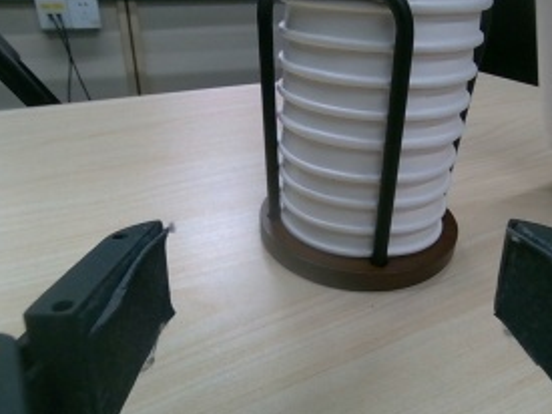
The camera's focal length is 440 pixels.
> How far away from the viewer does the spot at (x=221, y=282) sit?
The camera is 20.6 centimeters from the spot at (x=221, y=282).
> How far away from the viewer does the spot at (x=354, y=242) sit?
The camera is 20.0 centimeters from the spot at (x=354, y=242).
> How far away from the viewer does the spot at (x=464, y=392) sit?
The camera is 15.2 centimeters from the spot at (x=464, y=392).
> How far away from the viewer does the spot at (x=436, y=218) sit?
The camera is 20.5 centimeters from the spot at (x=436, y=218).
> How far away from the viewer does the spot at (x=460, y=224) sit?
The camera is 25.3 centimeters from the spot at (x=460, y=224).
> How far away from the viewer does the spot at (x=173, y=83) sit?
The camera is 160.9 centimeters from the spot at (x=173, y=83).
